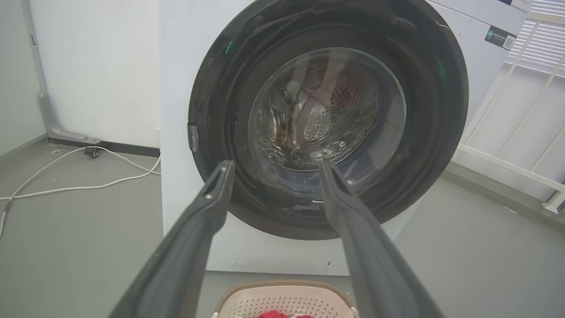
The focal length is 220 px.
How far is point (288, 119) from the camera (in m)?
0.457
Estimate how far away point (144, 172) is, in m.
1.003
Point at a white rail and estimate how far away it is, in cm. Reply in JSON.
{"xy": [508, 164], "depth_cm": 132.8}
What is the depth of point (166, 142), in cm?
41.2
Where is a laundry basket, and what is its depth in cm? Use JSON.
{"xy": [282, 297], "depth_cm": 49.5}
